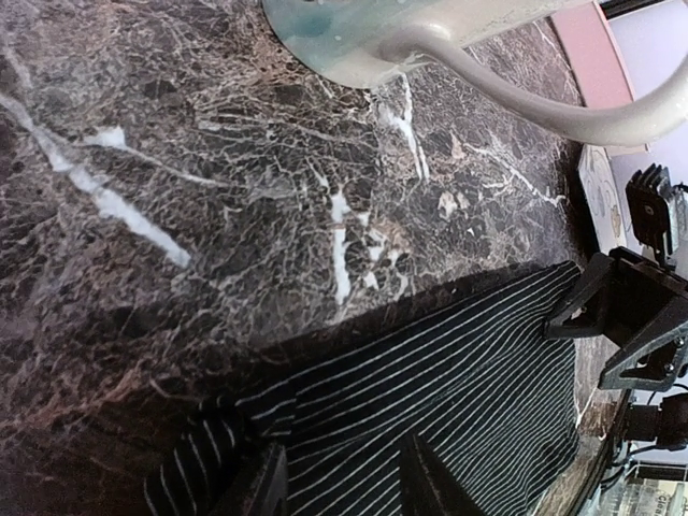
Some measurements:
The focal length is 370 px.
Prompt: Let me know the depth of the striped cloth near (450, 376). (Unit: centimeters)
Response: 14.8 centimeters

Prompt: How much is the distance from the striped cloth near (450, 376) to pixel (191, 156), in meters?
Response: 0.131 meters

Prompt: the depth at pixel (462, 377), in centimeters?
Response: 15.3 centimeters

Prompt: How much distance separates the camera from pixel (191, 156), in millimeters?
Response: 99 millimeters

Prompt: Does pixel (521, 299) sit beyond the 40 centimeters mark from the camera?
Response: No

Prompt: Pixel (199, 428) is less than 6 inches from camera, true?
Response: Yes

